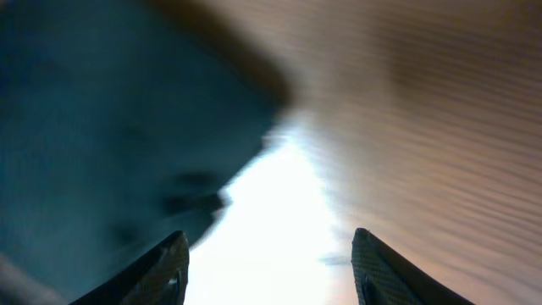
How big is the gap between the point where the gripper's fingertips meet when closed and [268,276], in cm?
11.2

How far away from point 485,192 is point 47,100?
28.4 cm

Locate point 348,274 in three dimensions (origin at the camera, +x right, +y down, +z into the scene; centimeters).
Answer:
(5.2, 8.0, 17.7)

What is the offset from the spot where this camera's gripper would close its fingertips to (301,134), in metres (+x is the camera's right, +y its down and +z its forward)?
(0.019, -0.045, 0.066)

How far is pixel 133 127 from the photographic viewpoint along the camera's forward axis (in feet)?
0.61

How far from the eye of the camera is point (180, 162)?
0.604ft

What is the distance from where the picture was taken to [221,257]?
19.8 centimetres

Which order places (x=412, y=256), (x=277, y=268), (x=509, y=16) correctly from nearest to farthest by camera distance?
(x=509, y=16), (x=412, y=256), (x=277, y=268)

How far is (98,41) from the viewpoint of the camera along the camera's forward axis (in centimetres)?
17.4

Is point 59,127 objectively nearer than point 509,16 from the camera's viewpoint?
No

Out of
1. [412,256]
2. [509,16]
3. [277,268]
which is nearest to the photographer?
[509,16]

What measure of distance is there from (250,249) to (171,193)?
0.07m

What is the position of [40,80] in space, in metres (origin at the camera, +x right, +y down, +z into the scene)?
(-0.160, -0.049, 0.191)

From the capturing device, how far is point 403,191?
155 mm

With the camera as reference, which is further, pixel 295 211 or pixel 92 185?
pixel 92 185

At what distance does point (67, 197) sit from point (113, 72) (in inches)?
4.37

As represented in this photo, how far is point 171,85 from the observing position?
171 mm

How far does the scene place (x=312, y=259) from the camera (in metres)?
0.18

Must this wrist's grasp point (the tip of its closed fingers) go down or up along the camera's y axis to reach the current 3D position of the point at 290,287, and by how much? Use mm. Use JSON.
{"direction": "down", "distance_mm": 60}

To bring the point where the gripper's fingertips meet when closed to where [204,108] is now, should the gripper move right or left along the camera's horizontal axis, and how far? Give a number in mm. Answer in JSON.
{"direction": "left", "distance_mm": 39}

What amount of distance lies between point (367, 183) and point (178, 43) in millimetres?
139

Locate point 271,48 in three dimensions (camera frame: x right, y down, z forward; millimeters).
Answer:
(2, -57, 153)

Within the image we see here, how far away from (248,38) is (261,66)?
0.02 meters

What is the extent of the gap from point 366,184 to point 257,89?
8.4 cm

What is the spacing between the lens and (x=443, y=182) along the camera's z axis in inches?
5.87

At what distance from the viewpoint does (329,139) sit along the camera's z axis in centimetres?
15.8

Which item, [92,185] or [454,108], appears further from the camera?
[92,185]
